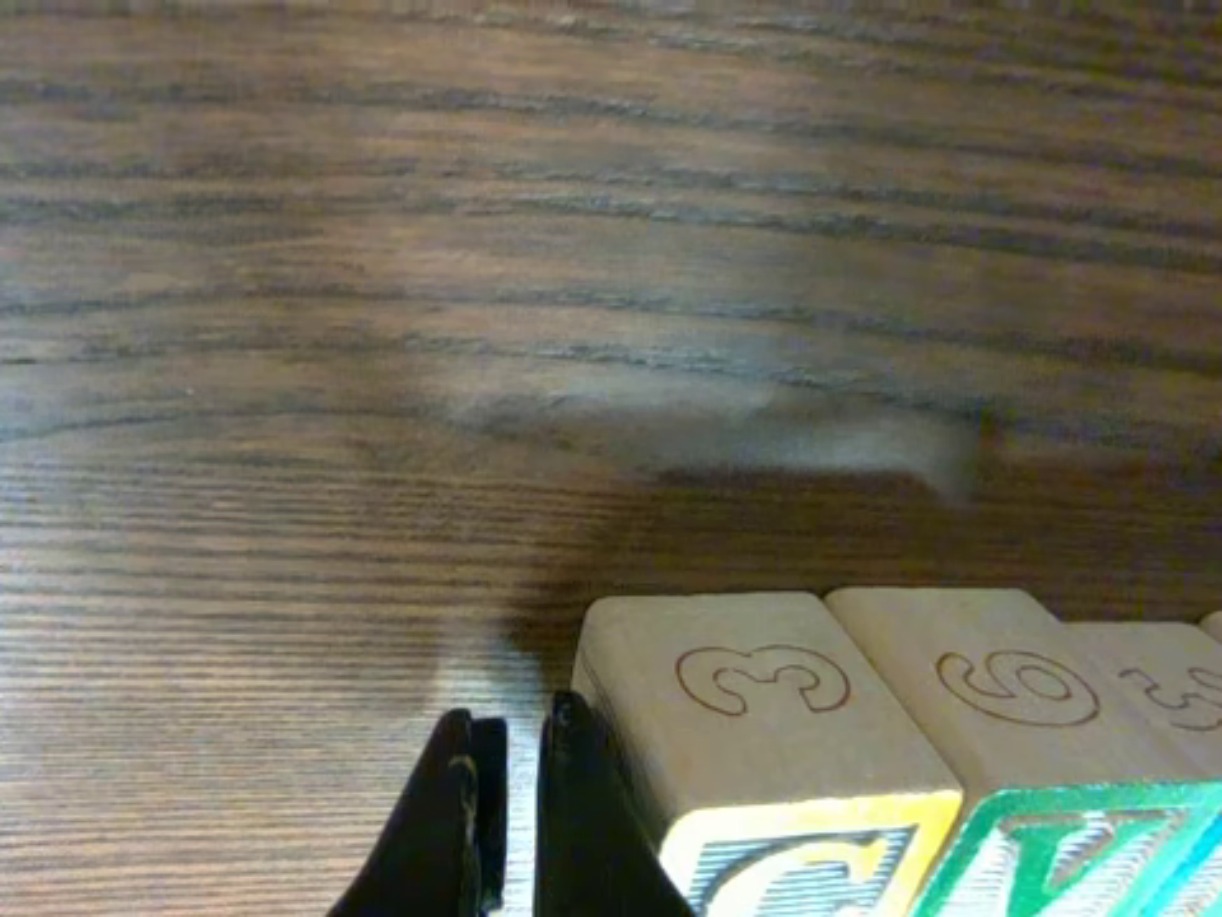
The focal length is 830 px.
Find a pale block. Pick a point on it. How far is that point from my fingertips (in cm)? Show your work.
Where the fingertips would meet: at (484, 753), depth ≈ 9.5 cm
Pale block: at (793, 785), depth ≈ 7.6 cm
Forward = object depth − fingertip depth = 7.6 − 9.5 = -1.9 cm
Right of the fingertips ≈ 2.9 cm
Down from the fingertips ≈ -0.4 cm
Total distance = √(forward² + right² + down²) = √((-1.9)² + 2.9² + (-0.4)²) = 3.5 cm
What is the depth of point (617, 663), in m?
0.089
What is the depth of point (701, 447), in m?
0.090
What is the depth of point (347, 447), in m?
0.084
